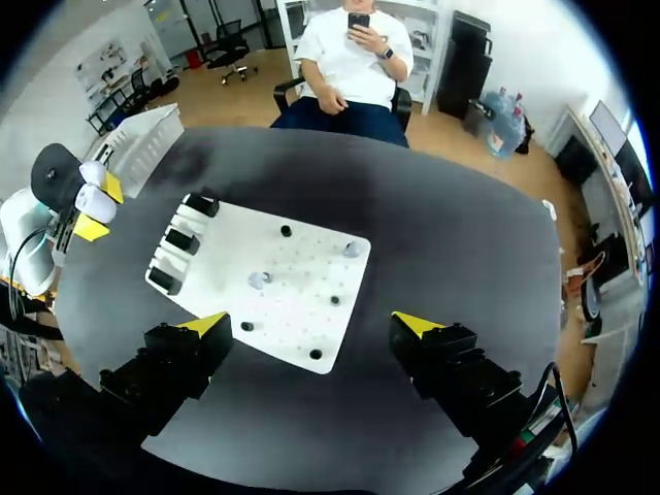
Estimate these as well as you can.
Is the camera closer to the spot at (297, 415) than to the spot at (322, 176)?
1: Yes
2: No
1
Judging from the image, how far is the spot at (300, 119) from the spot at (185, 95)?
1: 198.1cm
2: 91.4cm
3: 291.6cm
4: 134.6cm
3
How far away from the viewer does the spot at (437, 196) sit?
1: 42.4cm
2: 27.4cm
2
Need the closer of the spot at (387, 244) and the spot at (185, 95) to the camera.
1: the spot at (185, 95)
2: the spot at (387, 244)
2
which one is more distant the spot at (300, 119) or the spot at (175, 211)
1: the spot at (175, 211)
2: the spot at (300, 119)
2
Say how far the spot at (322, 176) is from the spot at (175, 211).
1: 11.6cm
2: 7.9cm
3: 17.0cm
4: 25.1cm
4
